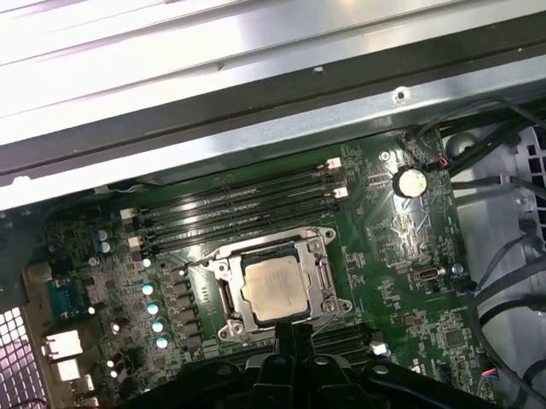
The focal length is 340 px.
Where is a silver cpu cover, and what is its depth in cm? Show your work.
Location: (274, 277)
Endpoints: (220, 294), (331, 275)
Size in the image = sqrt((331 - 220)^2 + (294 - 275)^2) = 113 px
Actual size ≈ 8.2 cm
Distance = focal length * actual size / size in the image = 340 * 8.2 / 113 = 24.7 cm
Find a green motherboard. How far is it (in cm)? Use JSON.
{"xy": [397, 263], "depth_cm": 25.1}
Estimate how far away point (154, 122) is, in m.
0.098
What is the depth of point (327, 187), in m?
0.245
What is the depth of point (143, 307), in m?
0.254
